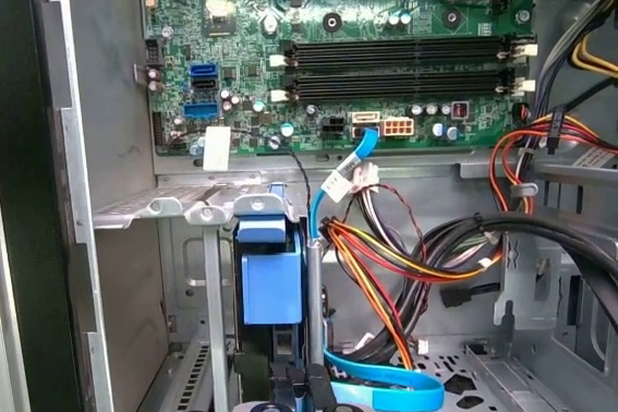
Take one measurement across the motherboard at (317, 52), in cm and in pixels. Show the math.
Actual span ≈ 22.9 cm
Opposite edges: (148, 52), (524, 52)
Apparent span = 524 − 148 = 376 px
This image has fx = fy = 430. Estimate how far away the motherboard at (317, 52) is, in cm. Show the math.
Depth = focal length × actual span / apparent span = 430 × 22.9 / 376 = 26.2 cm
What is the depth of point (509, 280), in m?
0.252
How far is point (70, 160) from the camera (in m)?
0.139
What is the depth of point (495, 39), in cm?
26.3
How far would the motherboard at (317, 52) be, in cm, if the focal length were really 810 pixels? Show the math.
Depth = focal length × actual span / apparent span = 810 × 22.9 / 376 = 49.3 cm
